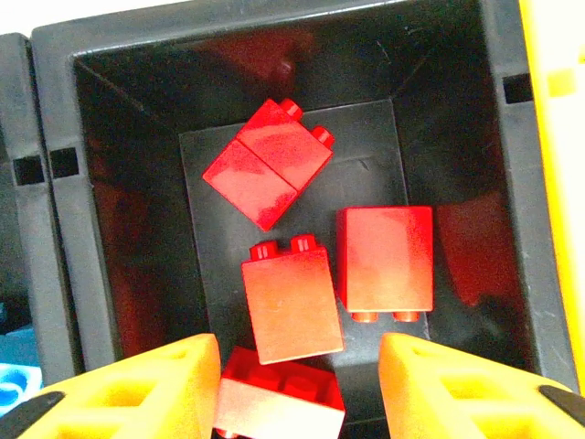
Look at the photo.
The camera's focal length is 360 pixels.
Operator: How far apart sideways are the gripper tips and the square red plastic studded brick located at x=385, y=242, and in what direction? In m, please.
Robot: Right by 0.032 m
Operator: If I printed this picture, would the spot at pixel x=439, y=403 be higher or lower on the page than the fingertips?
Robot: Lower
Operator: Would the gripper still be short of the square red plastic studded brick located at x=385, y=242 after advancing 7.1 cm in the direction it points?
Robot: No
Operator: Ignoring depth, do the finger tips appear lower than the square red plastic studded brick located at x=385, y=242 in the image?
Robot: Yes
